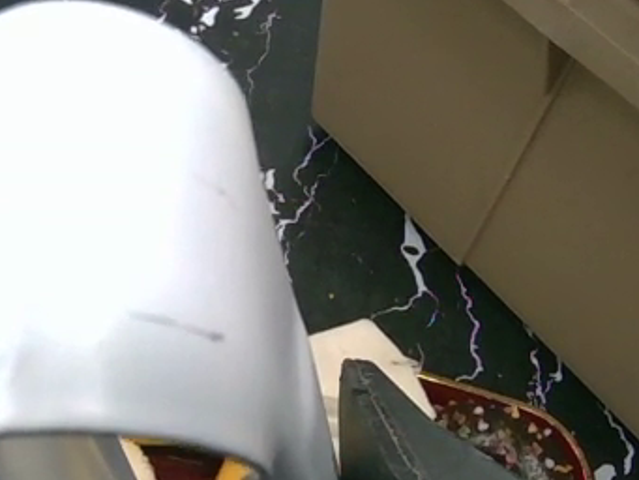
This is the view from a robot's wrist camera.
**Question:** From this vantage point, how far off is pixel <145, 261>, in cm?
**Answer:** around 8.2 centimeters

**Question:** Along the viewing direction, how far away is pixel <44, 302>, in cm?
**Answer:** around 7.6 centimeters

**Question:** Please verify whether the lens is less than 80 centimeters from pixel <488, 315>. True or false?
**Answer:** true

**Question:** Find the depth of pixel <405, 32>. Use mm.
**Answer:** around 294 millimeters

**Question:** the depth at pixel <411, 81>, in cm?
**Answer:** around 30.7 centimeters

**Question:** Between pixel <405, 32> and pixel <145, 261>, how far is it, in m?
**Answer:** around 0.230 meters

